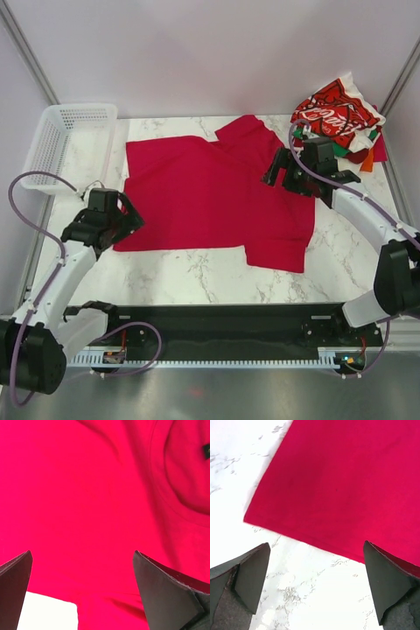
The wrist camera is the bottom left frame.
fingertips to the collar at column 168, row 496 along approach axis	0.10 m
the collar at column 168, row 496 sideways correction	0.11 m to the right
fingertip distance (the shirt at column 66, row 498)	0.17 m
